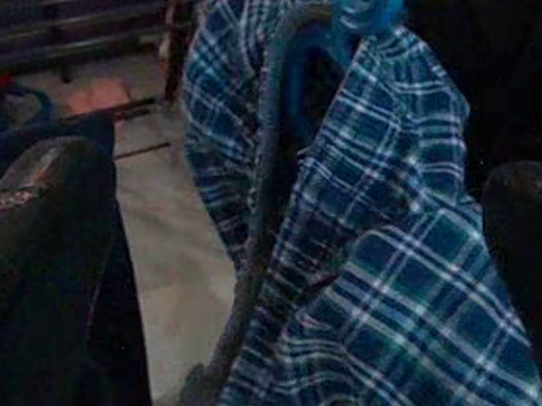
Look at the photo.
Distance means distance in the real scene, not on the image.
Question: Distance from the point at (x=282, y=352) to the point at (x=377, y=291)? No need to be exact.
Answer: 4 centimeters

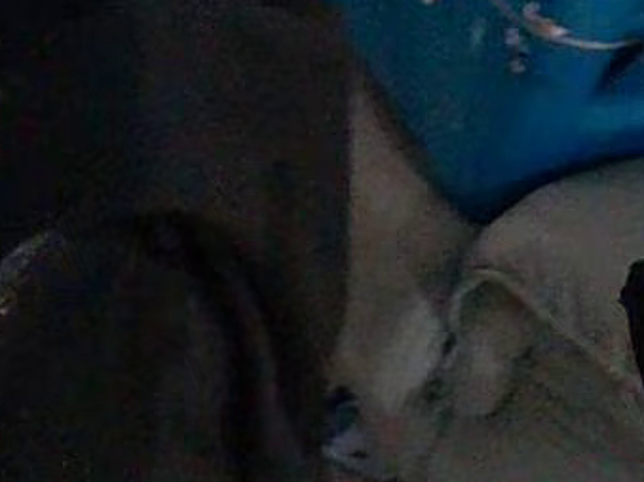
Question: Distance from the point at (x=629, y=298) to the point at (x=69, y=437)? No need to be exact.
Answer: 7 centimeters

